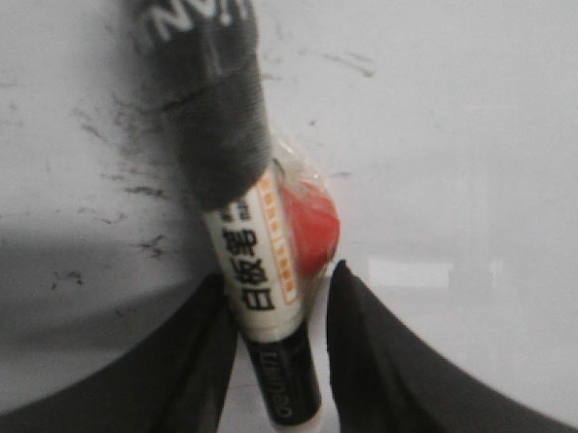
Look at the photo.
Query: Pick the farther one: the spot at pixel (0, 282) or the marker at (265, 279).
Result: The farther one is the spot at pixel (0, 282).
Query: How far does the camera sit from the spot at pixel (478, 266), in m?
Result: Close to 0.136m.
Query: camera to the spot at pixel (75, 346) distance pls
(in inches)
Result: Close to 5.6in.
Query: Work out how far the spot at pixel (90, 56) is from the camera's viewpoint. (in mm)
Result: Estimated at 99mm.
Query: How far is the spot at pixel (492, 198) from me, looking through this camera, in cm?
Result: It's 12.4cm away.
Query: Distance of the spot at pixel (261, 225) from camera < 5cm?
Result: no
